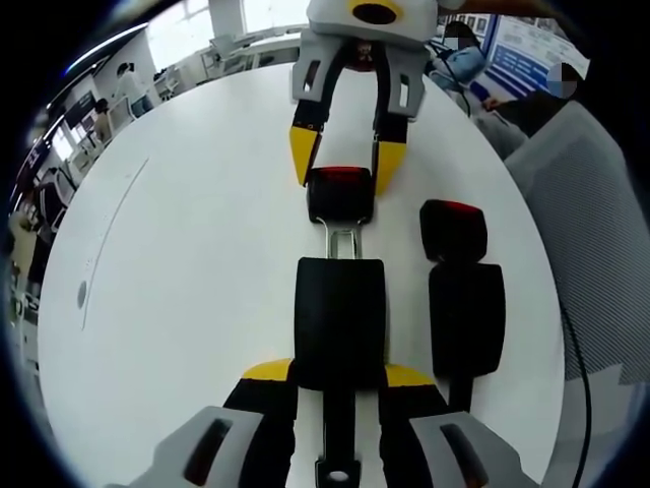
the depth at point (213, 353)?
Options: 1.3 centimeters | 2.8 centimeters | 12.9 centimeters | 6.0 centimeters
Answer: 12.9 centimeters
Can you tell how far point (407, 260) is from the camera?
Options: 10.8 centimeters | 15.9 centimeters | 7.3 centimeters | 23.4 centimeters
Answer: 15.9 centimeters
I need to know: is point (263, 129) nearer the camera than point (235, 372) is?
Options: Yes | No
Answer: No
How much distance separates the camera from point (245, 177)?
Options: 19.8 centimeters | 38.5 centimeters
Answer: 19.8 centimeters
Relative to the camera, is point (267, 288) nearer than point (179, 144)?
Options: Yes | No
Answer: Yes
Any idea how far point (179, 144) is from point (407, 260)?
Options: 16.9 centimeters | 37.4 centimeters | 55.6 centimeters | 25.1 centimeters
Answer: 37.4 centimeters
